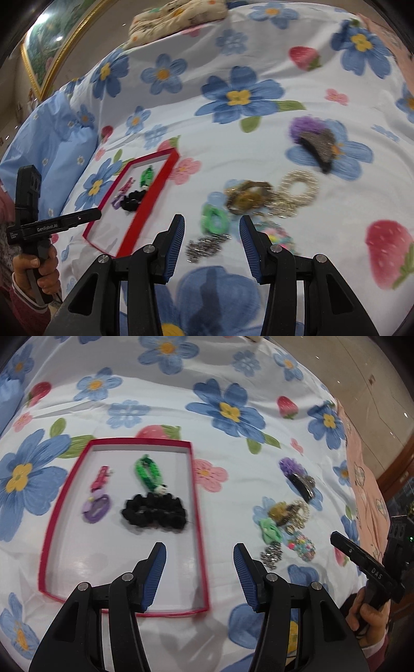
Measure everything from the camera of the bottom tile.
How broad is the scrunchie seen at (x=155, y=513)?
I'd put it at 4.9 centimeters.
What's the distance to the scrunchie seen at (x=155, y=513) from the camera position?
Its depth is about 20.4 centimeters.
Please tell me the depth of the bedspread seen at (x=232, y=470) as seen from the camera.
It's 32.0 centimeters away.
